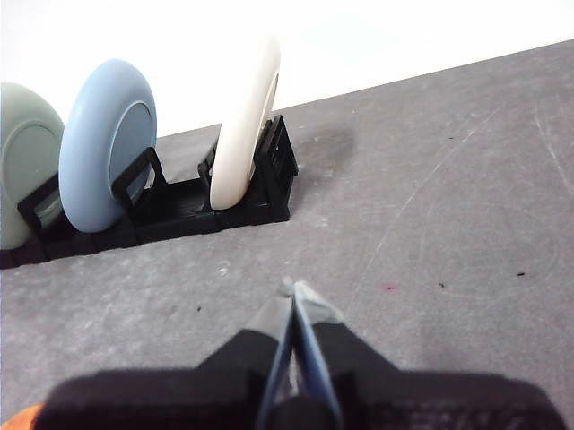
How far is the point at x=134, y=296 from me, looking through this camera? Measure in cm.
About 38.2 centimetres from the camera.
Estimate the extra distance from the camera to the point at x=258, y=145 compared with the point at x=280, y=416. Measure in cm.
My estimate is 30.0 centimetres.
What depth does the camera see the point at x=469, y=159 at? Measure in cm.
Approximately 42.9 centimetres.
